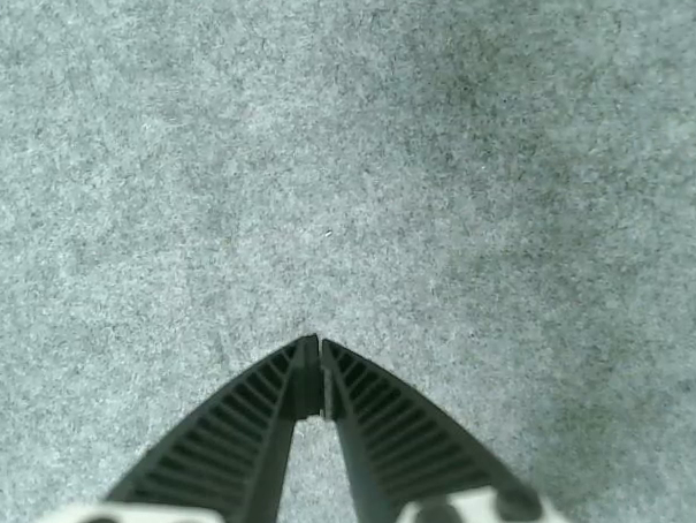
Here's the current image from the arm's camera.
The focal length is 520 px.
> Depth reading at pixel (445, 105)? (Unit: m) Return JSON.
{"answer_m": 0.238}
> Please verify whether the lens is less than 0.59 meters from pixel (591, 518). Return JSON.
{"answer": true}
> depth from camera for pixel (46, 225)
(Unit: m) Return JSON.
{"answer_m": 0.261}
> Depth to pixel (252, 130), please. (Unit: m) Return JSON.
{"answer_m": 0.248}
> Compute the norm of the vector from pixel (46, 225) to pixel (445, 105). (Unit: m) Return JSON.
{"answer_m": 0.204}
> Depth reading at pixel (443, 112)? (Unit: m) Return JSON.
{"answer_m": 0.239}
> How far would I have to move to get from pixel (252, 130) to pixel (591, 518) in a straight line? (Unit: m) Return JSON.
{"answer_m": 0.252}
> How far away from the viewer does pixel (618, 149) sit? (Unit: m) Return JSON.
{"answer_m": 0.234}
